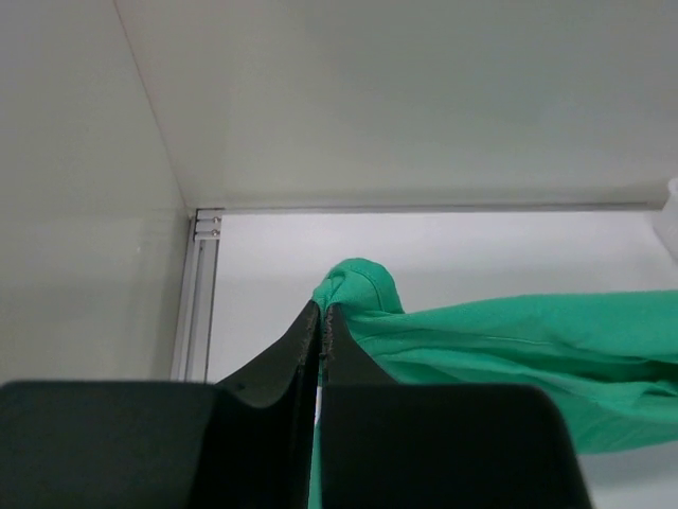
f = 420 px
1. What's the distance to the spot at pixel x=183, y=47 from the camera position? [inches]
Roughly 21.0 inches.
2. Please tell me the depth of the spot at pixel x=158, y=234 as seen from the camera. [inches]
Roughly 24.6 inches.
3. How far away does the spot at pixel x=612, y=210 sit from the point where this was shot? [inches]
Roughly 34.5 inches.
4. What depth would a depth sensor at the camera report for the spot at pixel x=660, y=213? [inches]
Roughly 32.3 inches.
